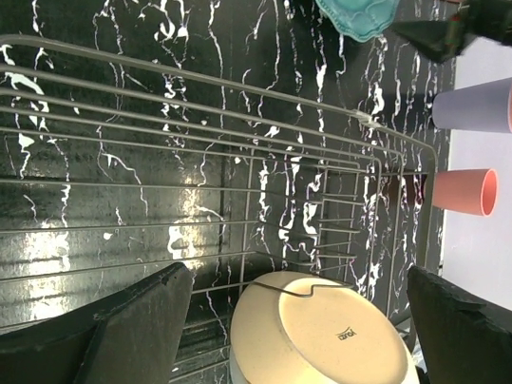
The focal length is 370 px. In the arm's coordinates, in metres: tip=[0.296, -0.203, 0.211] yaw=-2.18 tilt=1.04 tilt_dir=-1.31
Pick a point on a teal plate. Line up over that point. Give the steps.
Teal plate: pixel (362, 14)
Spot straight below the gripper: (111, 219)
Offset right in the picture ≈ 0.296 m
Offset up in the picture ≈ 0.228 m
Picture right, in the arm's axes = (cos(yaw), sin(yaw)) = (cos(-2.18), sin(-2.18)) = (-0.572, -0.820)
Picture up, in the arm's axes = (-sin(yaw), cos(yaw)) = (0.820, -0.572)
Move = offset right * picture right + offset up * picture up = 0.296 * (-0.572, -0.820) + 0.228 * (0.820, -0.572) = (0.018, -0.373) m
Goal = tip + move = (0.296, -0.203) + (0.018, -0.373) = (0.314, -0.576) m
Length of the move = sqrt(0.018^2 + (-0.373)^2) = 0.373 m
Lined up before moving (within 0.02 m)? 0.373 >= 0.02, so no
